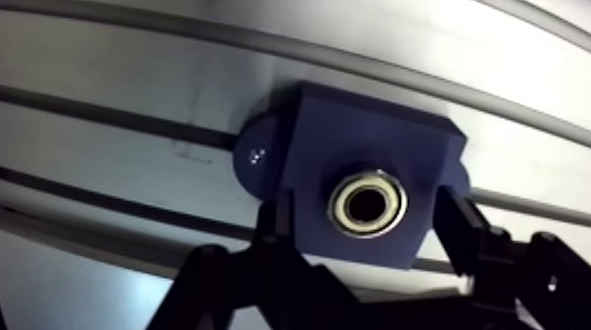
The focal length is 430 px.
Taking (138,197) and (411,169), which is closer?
(411,169)

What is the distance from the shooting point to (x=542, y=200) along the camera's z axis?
0.717 ft

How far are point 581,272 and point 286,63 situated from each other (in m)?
0.14

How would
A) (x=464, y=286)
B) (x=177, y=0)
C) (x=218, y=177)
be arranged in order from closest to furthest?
(x=177, y=0) < (x=218, y=177) < (x=464, y=286)

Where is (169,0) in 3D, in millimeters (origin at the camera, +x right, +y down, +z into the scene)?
(-55, -71, 170)

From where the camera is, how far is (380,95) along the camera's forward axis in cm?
19.1

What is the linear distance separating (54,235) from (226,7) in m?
0.16

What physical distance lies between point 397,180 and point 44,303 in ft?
0.76

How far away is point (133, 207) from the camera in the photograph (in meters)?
0.22

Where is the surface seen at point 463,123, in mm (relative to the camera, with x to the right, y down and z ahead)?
(83, -20, 198)

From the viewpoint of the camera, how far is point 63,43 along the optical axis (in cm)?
17.6

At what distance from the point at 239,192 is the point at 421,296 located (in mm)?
131

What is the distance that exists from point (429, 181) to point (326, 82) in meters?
0.06

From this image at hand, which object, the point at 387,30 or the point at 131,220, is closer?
the point at 387,30

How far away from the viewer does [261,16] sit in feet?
0.57

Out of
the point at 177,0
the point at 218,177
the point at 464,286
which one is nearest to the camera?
the point at 177,0

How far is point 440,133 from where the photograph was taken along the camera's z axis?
0.572ft

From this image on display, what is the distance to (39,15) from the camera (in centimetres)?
16.9

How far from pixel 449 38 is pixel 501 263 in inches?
4.38

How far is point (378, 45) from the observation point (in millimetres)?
180

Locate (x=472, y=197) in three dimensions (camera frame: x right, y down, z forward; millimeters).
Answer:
(99, 18, 223)

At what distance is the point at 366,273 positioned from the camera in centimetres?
23.9

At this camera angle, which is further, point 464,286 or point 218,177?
point 464,286
